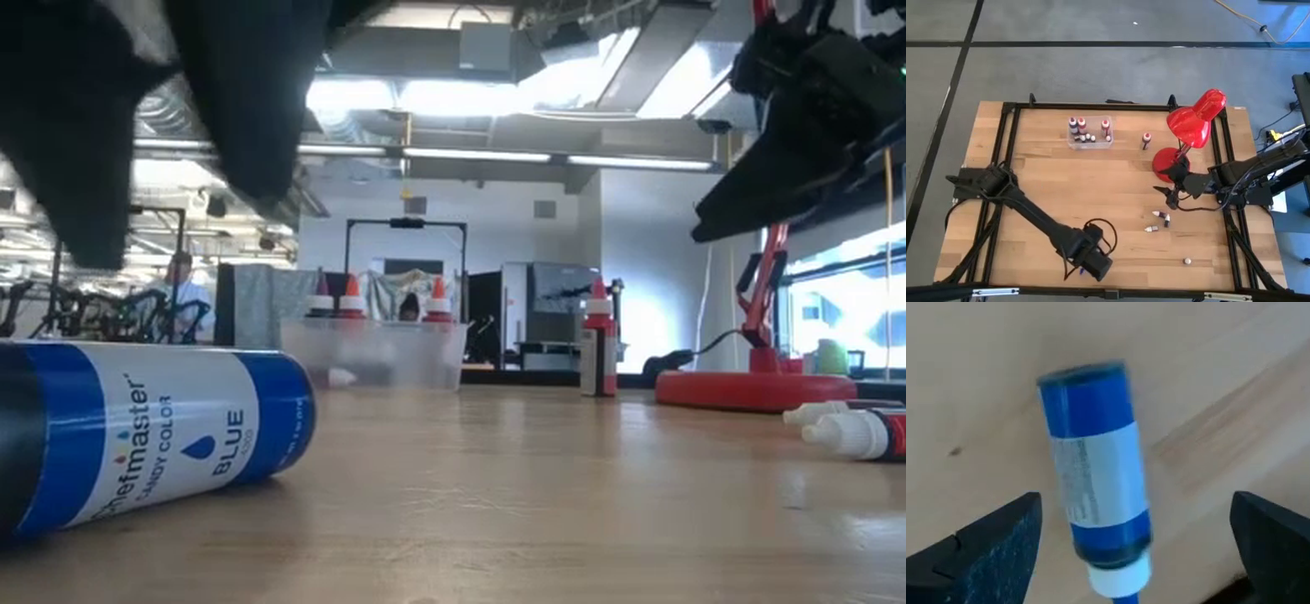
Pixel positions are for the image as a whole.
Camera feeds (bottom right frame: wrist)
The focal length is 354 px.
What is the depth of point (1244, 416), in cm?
17.0
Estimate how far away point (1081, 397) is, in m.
0.122
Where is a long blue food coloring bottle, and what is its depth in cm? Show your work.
Pixel: (1096, 496)
Opposite edges: (1063, 503), (1144, 488)
Apparent span = sqrt((1144 - 1063)^2 + (503 - 488)^2) = 82 px
Real span ≈ 3.3 cm
Depth = focal length * real span / apparent span = 354 * 3.3 / 82 = 14.2 cm
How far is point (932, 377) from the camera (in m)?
0.144
